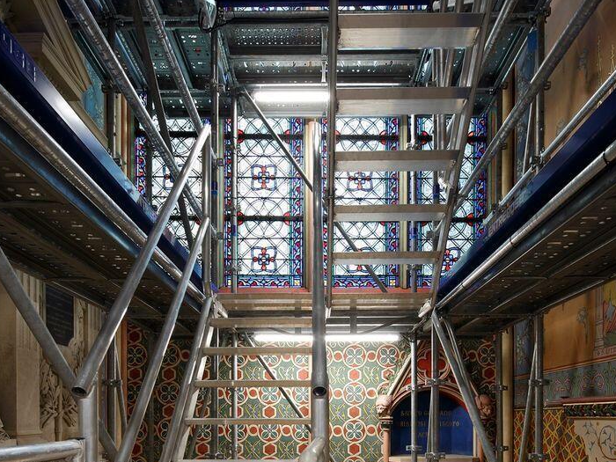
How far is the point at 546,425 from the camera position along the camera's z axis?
18.9 feet

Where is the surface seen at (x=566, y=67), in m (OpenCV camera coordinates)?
(1.94, -1.23, 5.38)

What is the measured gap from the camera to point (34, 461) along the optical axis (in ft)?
5.77

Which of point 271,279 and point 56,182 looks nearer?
point 56,182

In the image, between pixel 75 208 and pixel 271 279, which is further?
pixel 271 279

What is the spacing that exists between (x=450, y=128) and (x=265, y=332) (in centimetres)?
392

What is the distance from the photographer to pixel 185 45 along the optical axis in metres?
7.02

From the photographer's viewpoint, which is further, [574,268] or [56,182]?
[574,268]

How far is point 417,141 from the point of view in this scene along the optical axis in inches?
309

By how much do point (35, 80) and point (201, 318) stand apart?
2.44m

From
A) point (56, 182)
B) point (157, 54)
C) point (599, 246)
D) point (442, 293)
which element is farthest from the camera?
point (157, 54)

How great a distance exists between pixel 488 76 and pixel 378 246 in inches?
84.7

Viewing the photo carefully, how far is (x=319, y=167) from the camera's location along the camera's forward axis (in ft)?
14.7

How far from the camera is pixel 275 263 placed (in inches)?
314

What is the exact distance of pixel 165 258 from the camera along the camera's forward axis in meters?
3.81

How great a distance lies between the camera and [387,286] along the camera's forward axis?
7.85 meters

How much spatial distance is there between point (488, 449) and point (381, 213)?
57.6 inches

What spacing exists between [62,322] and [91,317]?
77 centimetres

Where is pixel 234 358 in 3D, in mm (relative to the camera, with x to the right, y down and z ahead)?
(-548, 952, 5332)

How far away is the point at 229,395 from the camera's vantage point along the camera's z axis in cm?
768

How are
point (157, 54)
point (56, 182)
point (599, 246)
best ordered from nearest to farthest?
point (56, 182), point (599, 246), point (157, 54)

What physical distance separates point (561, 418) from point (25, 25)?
16.2 ft

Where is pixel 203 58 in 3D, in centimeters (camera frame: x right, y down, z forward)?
(-106, -175, 733)
